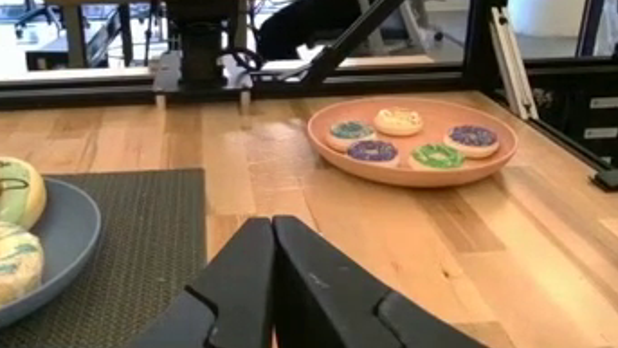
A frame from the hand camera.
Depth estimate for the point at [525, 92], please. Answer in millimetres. 728 mm.
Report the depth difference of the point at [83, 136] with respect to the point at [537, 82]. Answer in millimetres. -200 mm.
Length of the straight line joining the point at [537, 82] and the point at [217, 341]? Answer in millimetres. 830 mm.
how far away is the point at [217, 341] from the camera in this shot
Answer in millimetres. 61 mm.
